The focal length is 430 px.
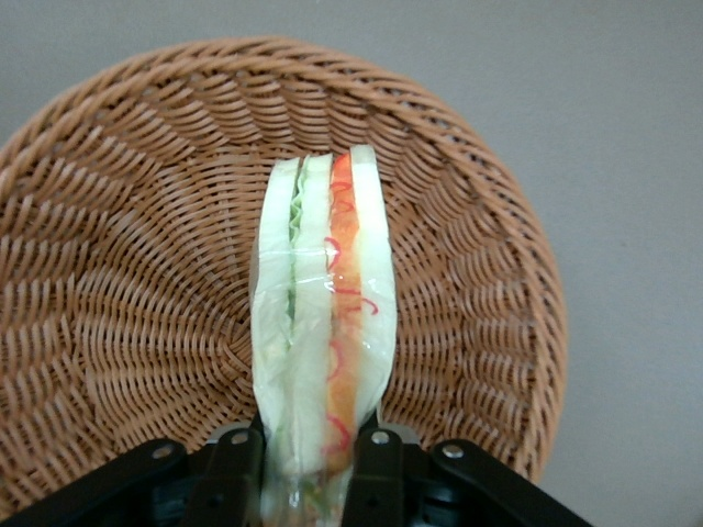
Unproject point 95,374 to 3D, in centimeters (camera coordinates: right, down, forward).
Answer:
(-14.8, 6.0, 24.1)

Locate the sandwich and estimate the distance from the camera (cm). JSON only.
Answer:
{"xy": [324, 329], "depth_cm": 13.3}

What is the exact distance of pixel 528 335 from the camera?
0.203m

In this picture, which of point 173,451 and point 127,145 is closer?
point 173,451

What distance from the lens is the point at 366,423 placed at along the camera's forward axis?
0.130m

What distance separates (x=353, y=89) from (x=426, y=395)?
16.6cm

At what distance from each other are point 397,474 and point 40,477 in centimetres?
21.8

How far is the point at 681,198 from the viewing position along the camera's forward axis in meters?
0.254

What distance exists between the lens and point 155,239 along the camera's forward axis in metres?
0.234

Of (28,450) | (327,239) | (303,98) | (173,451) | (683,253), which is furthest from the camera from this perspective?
(683,253)

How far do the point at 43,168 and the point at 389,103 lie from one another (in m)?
0.160

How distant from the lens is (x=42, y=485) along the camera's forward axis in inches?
8.58

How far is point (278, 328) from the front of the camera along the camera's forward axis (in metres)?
0.134

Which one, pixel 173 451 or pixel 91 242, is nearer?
pixel 173 451

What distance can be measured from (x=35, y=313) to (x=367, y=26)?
23.8 cm

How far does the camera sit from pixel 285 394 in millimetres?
126

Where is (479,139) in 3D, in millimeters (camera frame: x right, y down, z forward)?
(55, -57, 188)

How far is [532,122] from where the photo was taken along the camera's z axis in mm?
247
